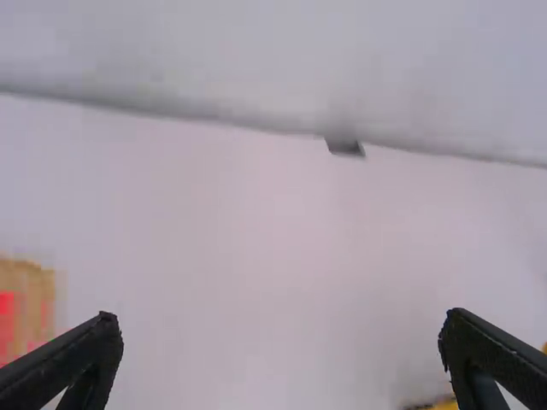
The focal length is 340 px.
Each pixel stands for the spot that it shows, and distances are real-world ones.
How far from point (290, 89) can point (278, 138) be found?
0.068 meters

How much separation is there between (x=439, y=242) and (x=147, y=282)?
15.40 inches

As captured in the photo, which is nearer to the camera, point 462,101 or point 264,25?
point 264,25

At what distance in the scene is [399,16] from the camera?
384 millimetres

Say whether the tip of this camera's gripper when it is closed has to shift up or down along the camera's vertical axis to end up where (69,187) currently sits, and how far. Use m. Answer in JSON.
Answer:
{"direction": "up", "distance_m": 0.055}

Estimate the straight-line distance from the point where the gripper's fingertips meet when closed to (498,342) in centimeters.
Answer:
5.2

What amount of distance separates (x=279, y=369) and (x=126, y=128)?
0.308 meters

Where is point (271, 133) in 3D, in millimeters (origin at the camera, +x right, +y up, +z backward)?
(-14, 105, -471)

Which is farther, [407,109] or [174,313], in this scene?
[407,109]

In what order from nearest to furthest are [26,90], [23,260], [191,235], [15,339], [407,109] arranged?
[15,339], [23,260], [191,235], [26,90], [407,109]

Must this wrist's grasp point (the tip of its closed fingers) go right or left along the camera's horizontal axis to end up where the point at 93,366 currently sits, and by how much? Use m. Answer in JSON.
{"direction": "left", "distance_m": 0.047}

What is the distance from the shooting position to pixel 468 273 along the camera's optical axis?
1.522 ft

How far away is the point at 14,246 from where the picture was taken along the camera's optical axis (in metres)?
0.276

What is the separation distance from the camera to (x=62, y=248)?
0.950 feet

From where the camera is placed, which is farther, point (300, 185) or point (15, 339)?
point (300, 185)

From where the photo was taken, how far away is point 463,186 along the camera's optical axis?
1.895ft

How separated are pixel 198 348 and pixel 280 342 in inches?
3.03

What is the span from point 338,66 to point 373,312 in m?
0.306

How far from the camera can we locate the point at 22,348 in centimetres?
24.0

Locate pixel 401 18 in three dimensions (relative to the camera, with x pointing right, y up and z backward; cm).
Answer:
(14.1, 22.2, -38.6)

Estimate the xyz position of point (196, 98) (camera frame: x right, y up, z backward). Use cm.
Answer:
(-11.0, 14.2, -43.1)

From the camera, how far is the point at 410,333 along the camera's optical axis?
1.232 feet

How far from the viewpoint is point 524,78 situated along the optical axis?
19.87 inches

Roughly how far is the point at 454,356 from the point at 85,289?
0.286 metres

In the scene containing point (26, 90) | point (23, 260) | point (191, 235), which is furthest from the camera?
point (26, 90)

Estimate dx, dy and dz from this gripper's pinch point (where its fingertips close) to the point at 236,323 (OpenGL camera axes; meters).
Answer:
(-0.042, -0.073, -0.216)

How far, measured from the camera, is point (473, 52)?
447 millimetres
